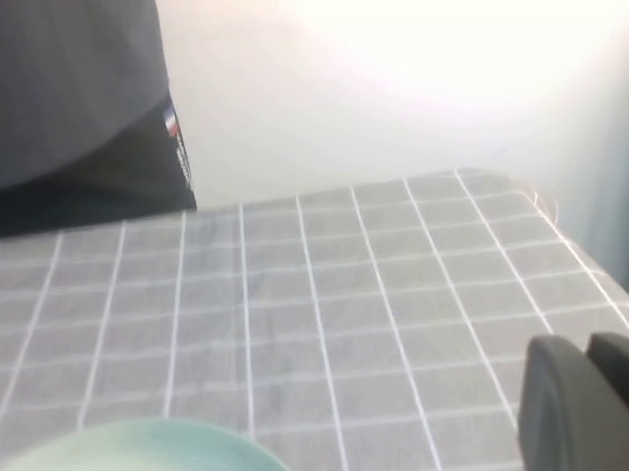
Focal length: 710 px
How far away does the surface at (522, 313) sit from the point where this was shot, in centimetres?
about 52.8 centimetres
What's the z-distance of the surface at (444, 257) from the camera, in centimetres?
about 59.5 centimetres
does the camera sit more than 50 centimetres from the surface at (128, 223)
yes
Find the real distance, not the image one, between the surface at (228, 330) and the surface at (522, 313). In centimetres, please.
about 21.8 centimetres
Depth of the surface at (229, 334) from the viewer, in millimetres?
about 510 millimetres
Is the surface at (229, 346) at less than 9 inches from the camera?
no
